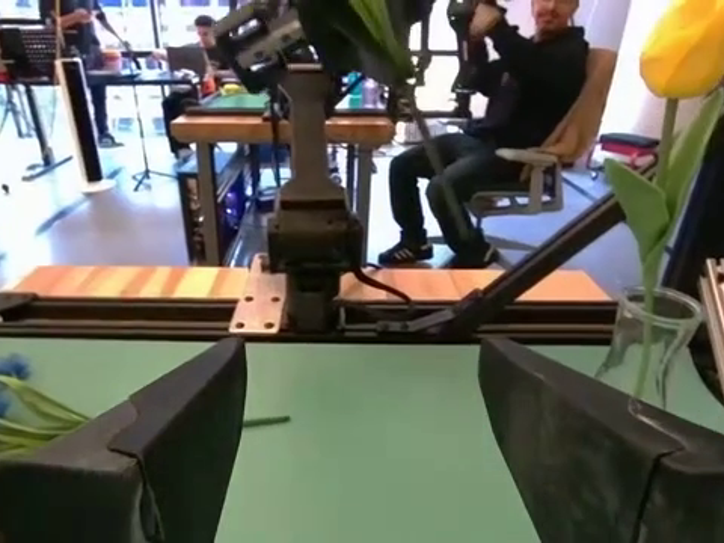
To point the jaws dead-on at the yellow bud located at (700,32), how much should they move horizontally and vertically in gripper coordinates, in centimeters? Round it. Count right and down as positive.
[+13, -8]

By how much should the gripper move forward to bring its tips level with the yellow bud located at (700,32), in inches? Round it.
4

